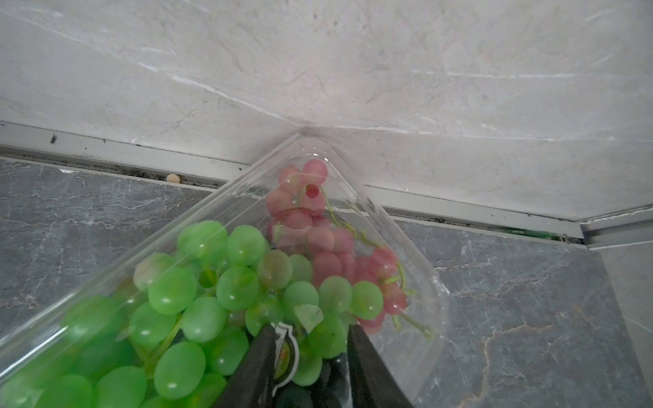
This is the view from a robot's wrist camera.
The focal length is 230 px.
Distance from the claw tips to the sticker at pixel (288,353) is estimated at 0.9 in.
